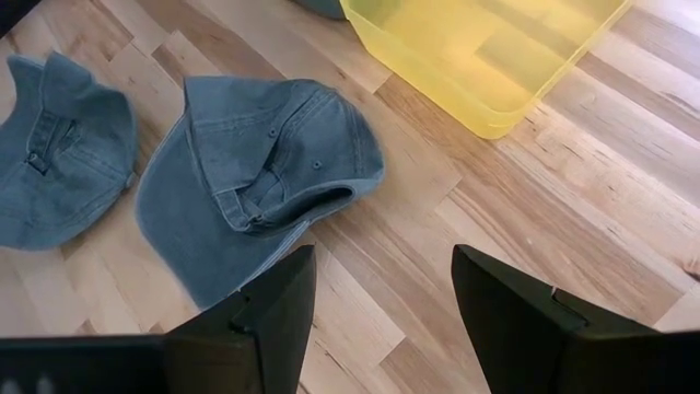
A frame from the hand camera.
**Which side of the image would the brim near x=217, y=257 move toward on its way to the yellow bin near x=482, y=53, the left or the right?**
right

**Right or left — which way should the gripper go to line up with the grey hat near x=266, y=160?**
left

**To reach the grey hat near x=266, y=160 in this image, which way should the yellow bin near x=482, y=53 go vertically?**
down

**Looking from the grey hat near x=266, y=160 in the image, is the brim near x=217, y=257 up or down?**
down

